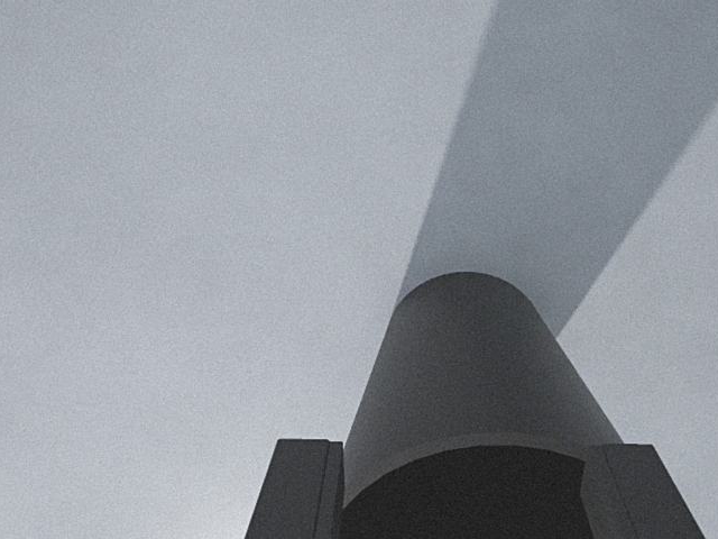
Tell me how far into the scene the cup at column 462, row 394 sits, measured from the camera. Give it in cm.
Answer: about 14.1 cm
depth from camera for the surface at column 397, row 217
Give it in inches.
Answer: about 8.7 in
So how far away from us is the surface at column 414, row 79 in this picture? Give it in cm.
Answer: about 20.1 cm
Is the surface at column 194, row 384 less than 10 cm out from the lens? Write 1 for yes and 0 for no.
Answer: 0
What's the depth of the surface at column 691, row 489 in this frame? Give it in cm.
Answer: about 25.4 cm
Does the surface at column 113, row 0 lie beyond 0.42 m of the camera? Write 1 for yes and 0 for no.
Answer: 0
